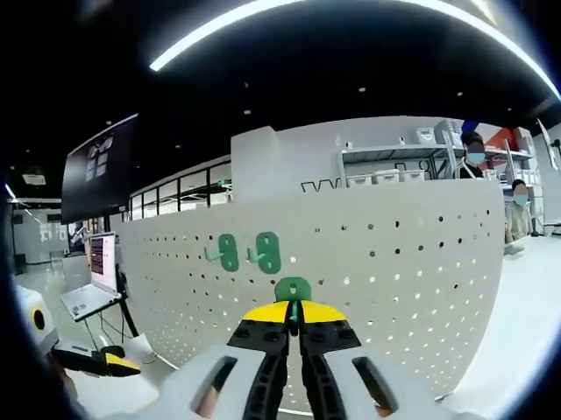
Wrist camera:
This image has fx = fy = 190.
- point (298,189) vs the pegboard seen at (394,262) farther: point (298,189)
- range to point (333,300): 0.17 m
- point (365,120) compared to point (284,204), nearer: point (284,204)
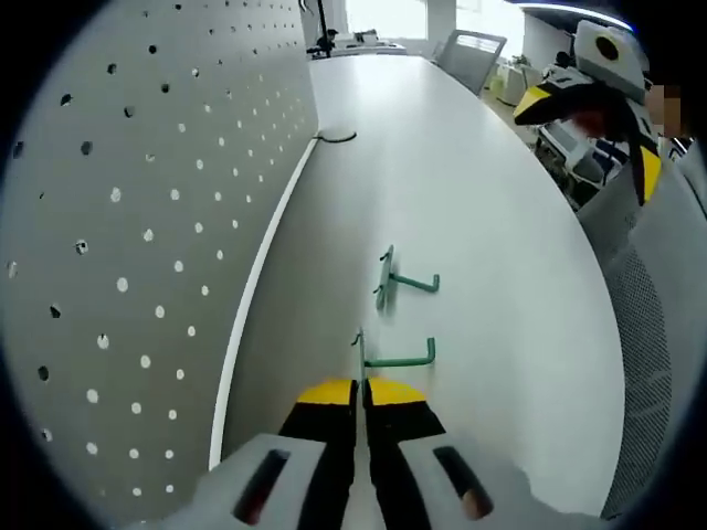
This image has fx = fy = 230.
- the white table seen at (486,221) vs the green hook seen at (393,362) farther: the white table
- range to point (170,268): 0.09 m
- point (285,156) compared to point (424,419), nearer: point (424,419)
